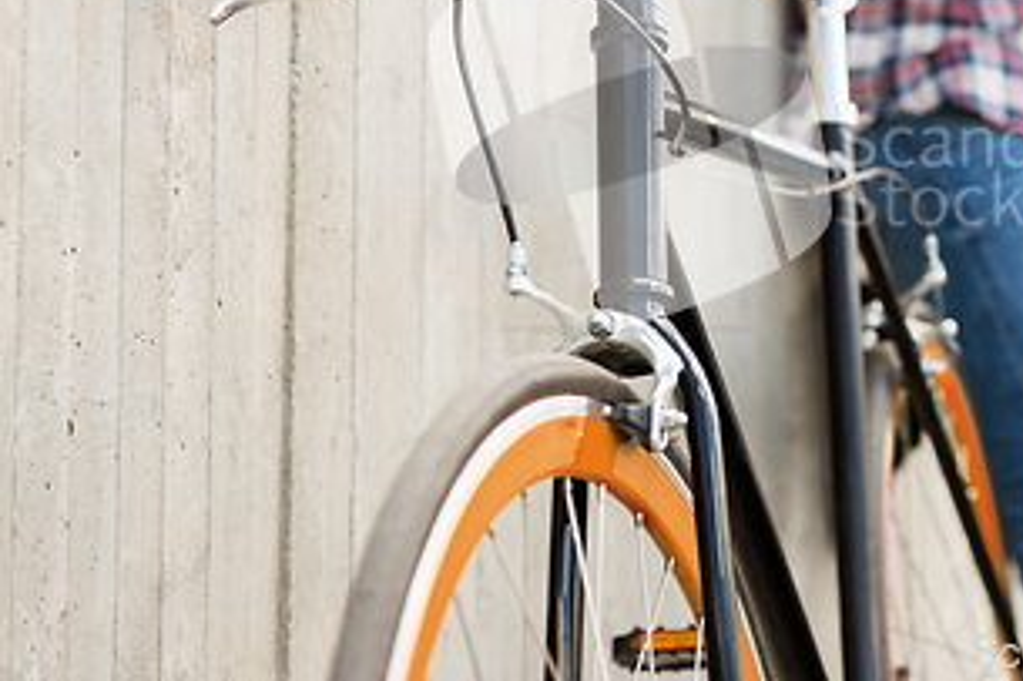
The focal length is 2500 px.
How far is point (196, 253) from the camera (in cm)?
170.5
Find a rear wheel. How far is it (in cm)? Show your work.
Location: (930, 528)
Endpoints: (924, 337), (947, 679)
Span in the image = sqrt((947 - 924)^2 + (679 - 337)^2) = 343 px
Actual span ≈ 35.0 cm
Distance = focal length * actual span / span in the image = 2500 * 35.0 / 343 = 255.1 cm
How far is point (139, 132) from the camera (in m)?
1.662
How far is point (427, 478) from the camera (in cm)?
138.6
